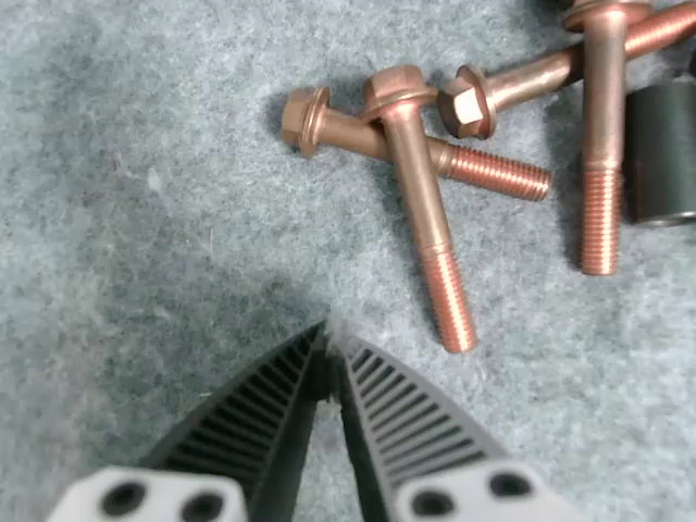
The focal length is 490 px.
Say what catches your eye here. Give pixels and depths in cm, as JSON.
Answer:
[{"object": "black sleeve", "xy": [662, 152], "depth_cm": 13.1}]

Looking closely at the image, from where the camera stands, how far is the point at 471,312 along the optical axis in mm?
141

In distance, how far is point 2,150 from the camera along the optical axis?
15.5 cm

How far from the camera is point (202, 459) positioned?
8.5 centimetres

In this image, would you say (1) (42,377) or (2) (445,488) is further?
(1) (42,377)

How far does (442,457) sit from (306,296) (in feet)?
0.232

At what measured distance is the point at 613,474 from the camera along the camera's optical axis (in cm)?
13.3

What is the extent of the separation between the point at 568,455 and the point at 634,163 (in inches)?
3.23

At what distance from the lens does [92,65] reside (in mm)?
158

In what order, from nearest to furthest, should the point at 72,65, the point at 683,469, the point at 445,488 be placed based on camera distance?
the point at 445,488 < the point at 683,469 < the point at 72,65

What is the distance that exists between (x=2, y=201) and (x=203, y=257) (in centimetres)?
6.7

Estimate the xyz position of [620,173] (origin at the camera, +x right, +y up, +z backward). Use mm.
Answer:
(75, 23, -135)

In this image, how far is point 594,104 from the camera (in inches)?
5.24

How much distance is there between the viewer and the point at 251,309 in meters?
0.145

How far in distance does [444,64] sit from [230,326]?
0.335 ft

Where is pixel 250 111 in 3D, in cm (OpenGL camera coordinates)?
(-3.0, 4.5, -15.1)

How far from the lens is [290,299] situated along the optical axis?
0.145 metres

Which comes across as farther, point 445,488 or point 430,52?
point 430,52
